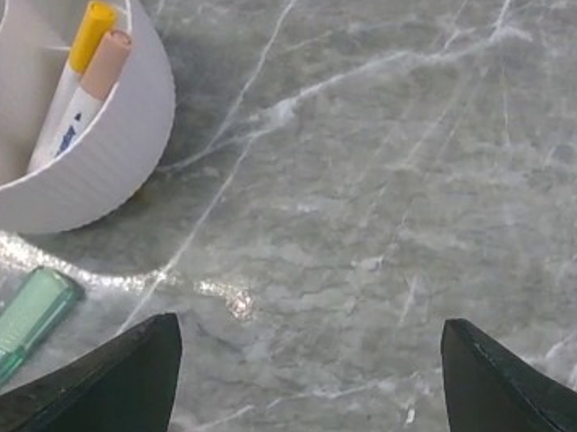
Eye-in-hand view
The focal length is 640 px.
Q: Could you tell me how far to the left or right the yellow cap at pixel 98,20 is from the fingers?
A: left 3.6 in
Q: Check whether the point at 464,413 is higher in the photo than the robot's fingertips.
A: no
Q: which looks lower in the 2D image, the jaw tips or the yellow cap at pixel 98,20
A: the jaw tips
